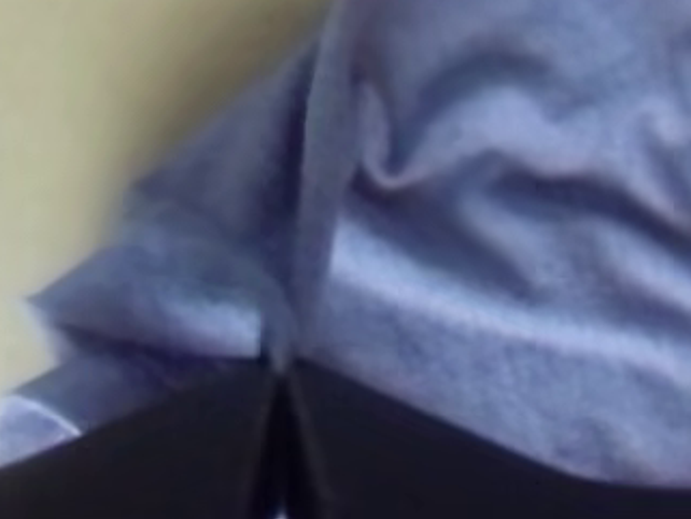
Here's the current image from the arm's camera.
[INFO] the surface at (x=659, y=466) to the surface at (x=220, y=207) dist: 5 inches
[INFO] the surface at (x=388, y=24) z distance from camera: 7 inches
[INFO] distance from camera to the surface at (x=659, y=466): 7 inches
